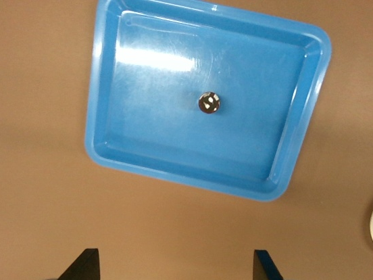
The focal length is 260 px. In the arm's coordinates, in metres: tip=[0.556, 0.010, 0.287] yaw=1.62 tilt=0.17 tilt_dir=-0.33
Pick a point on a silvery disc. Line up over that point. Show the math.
Silvery disc: pixel (209, 102)
Where the gripper would land: (197, 160)
Offset right in the picture ≈ 0.021 m
Offset up in the picture ≈ 0.095 m
Picture right, in the arm's axes = (cos(yaw), sin(yaw)) = (cos(1.62), sin(1.62)) = (-0.049, 0.999)
Picture up, in the arm's axes = (-sin(yaw), cos(yaw)) = (-0.999, -0.049)
Move = offset right · picture right + offset up · picture up = 0.021 · (-0.049, 0.999) + 0.095 · (-0.999, -0.049) = (-0.096, 0.016) m
Target = tip + move = (0.556, 0.010) + (-0.096, 0.016) = (0.460, 0.026) m
Distance to move = √((-0.096)² + 0.016²) = 0.097 m
Lined up before moving (within 0.02 m)? 0.097 ≥ 0.02, so no
